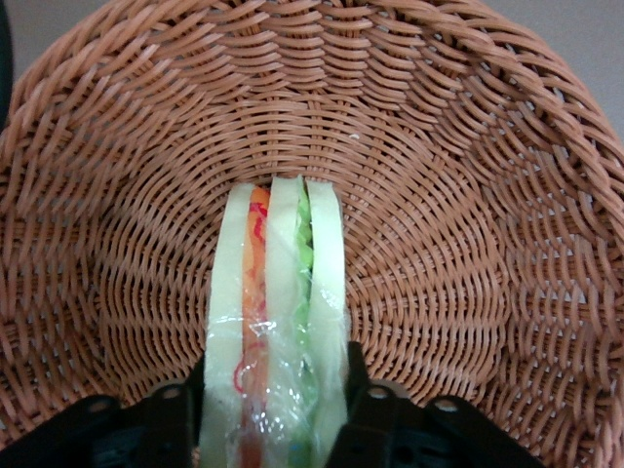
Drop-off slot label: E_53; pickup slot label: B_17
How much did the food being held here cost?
I can't tell the price from the photo.
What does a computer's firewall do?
Filters network traffic to block unwanted connections
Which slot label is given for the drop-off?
E_53
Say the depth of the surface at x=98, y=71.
The surface at x=98, y=71 lies at roughly 146 millimeters from the camera.
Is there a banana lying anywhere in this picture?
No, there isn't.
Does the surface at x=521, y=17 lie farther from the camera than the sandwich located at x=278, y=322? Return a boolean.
true
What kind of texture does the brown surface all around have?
It has a woven, wicker-like texture of interlaced strands.
